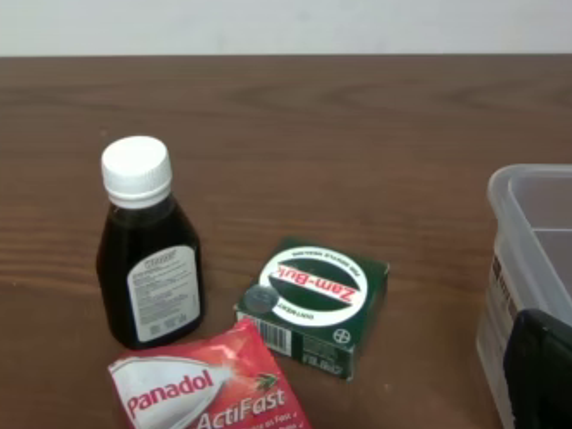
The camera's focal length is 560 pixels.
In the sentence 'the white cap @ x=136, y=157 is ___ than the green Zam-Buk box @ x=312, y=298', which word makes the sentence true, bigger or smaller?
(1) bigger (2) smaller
(2) smaller

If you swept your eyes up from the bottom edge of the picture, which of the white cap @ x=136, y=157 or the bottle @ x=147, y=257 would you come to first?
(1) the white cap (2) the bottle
(2) the bottle

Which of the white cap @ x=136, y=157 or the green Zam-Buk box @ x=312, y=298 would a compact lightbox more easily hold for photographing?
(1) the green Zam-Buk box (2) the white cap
(2) the white cap

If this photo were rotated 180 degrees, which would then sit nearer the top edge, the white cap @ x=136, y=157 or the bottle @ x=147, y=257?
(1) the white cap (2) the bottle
(2) the bottle

